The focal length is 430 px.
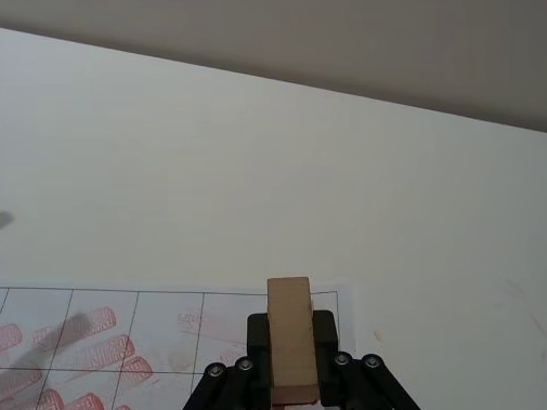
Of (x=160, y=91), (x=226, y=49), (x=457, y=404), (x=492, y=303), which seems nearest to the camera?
(x=457, y=404)

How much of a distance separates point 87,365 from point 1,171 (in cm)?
13.3

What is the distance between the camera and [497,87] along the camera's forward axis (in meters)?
0.258

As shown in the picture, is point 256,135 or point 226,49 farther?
point 226,49

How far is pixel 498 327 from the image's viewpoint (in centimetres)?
18.9

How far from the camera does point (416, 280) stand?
0.203 meters

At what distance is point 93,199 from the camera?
9.24 inches

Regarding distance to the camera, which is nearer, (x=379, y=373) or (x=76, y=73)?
(x=379, y=373)

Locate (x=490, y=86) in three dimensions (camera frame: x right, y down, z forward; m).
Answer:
(0.132, -0.073, 0.259)

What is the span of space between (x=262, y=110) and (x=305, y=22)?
6.2 centimetres

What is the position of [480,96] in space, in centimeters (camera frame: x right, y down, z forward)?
(13.0, -6.8, 26.6)

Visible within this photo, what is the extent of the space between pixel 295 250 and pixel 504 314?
102mm

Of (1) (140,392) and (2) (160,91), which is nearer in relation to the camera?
(1) (140,392)

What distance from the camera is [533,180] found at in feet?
0.757

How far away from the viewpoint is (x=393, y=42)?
0.852ft

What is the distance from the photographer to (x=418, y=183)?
233 mm

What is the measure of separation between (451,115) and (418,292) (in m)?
0.120

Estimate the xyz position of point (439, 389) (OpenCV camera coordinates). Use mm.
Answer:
(70, 78, 176)

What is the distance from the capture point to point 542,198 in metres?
0.224

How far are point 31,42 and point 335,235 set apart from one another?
10.42 inches

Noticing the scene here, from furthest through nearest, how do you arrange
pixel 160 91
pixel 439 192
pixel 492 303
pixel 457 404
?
pixel 160 91 > pixel 439 192 > pixel 492 303 > pixel 457 404

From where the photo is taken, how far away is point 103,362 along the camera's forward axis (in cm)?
18.7
